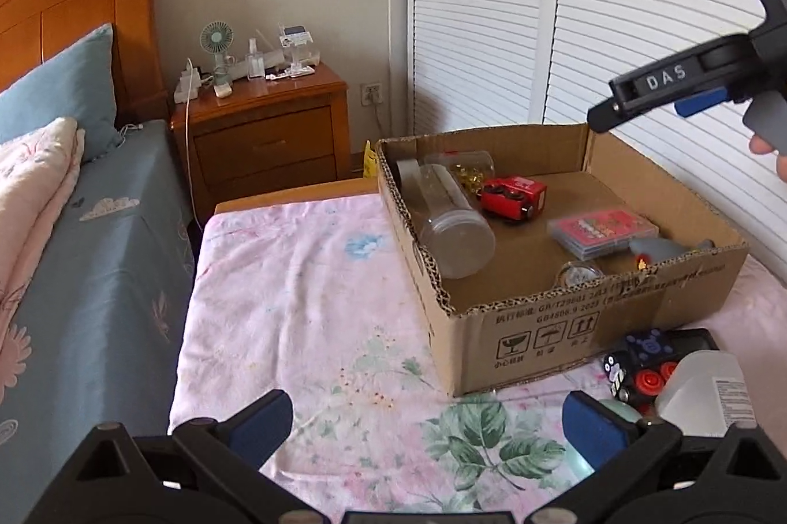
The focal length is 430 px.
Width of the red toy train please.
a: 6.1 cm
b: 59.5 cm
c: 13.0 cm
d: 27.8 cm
a

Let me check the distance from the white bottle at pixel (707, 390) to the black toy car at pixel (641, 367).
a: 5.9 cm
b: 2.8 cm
a

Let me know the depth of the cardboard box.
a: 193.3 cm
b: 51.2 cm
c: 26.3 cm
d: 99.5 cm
c

